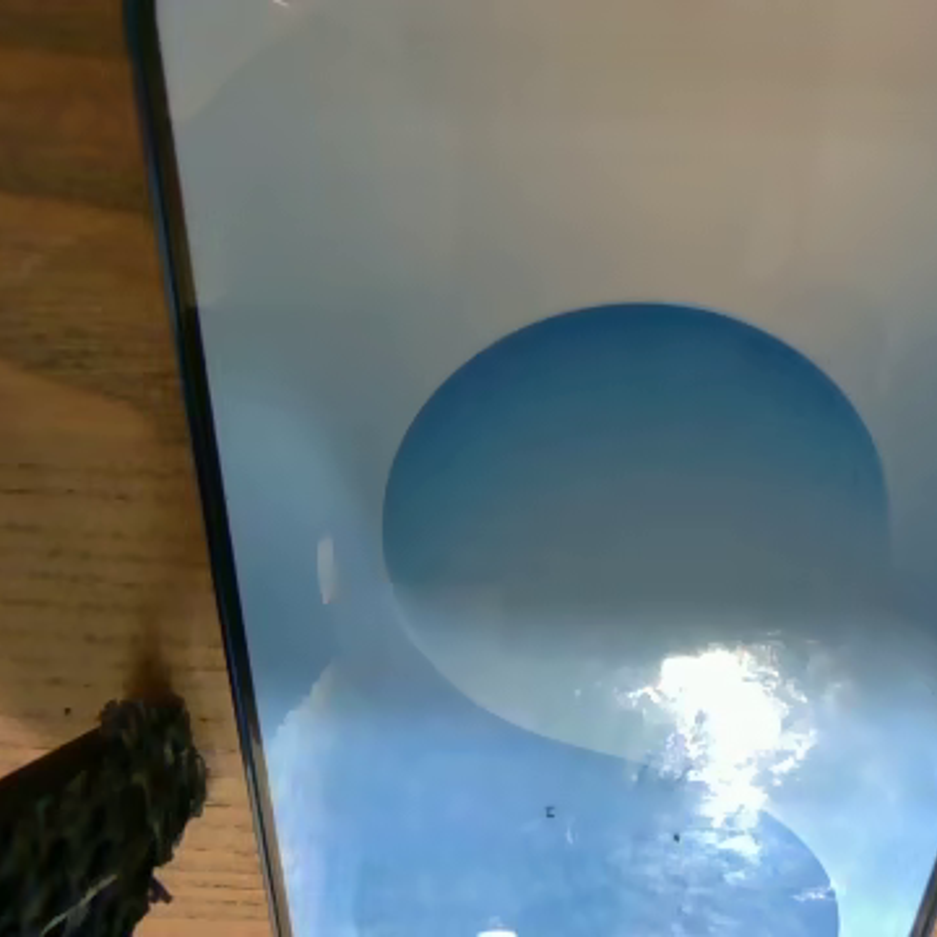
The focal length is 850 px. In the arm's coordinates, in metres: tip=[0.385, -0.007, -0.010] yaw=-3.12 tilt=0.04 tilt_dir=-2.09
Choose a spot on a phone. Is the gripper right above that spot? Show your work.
Phone: pixel (638, 391)
Where the gripper would land: (557, 768)
Gap right in the picture ≈ 0.006 m
Gap up in the picture ≈ 0.048 m
Picture right, in the arm's axes = (cos(yaw), sin(yaw)) = (cos(-3.12), sin(-3.12)) = (-1.000, -0.022)
Picture up, in the arm's axes = (-sin(yaw), cos(yaw)) = (0.022, -1.000)
Move = gap right × picture right + gap up × picture up = 0.006 × (-1.000, -0.022) + 0.048 × (0.022, -1.000) = (-0.005, -0.048) m
Target = tip + move = (0.385, -0.007) + (-0.005, -0.048) = (0.380, -0.055) m
Length of the move = √((-0.005)² + (-0.048)²) = 0.048 m
Lined up (within 0.02 m)? 0.048 ≥ 0.02, so no
